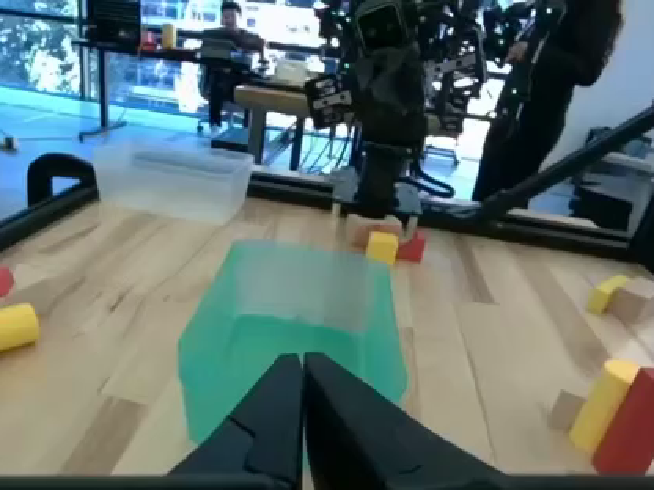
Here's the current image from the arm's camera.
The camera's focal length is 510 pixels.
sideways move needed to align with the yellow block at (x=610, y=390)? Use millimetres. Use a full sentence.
Measured sideways from the fingers, the position of the yellow block at (x=610, y=390) is 212 millimetres right.

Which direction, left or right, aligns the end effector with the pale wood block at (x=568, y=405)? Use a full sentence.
Relative to the end effector, the pale wood block at (x=568, y=405) falls on the right.

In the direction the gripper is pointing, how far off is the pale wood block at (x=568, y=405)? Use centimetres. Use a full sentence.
The gripper's remaining advance to be level with the pale wood block at (x=568, y=405) is 20.4 centimetres.

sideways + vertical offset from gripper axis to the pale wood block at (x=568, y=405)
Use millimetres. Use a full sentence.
To center the pale wood block at (x=568, y=405) on the tool axis, the gripper moves 206 millimetres right and 140 millimetres down.

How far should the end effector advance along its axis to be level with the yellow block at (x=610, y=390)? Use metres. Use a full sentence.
Along the tool axis, the yellow block at (x=610, y=390) sits beyond the tool tip by 0.179 metres.

